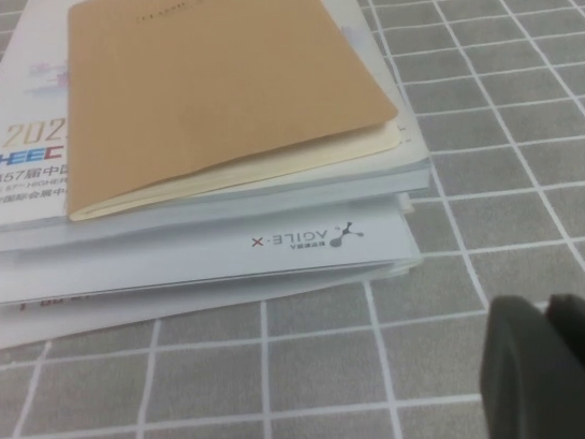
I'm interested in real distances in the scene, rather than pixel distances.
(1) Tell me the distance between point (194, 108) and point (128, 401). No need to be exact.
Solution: 13 cm
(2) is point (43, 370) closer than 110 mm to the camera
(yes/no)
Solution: no
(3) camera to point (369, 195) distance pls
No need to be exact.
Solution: 27 cm
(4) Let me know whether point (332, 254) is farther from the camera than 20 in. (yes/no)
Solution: no
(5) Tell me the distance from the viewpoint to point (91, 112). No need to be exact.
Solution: 30 cm
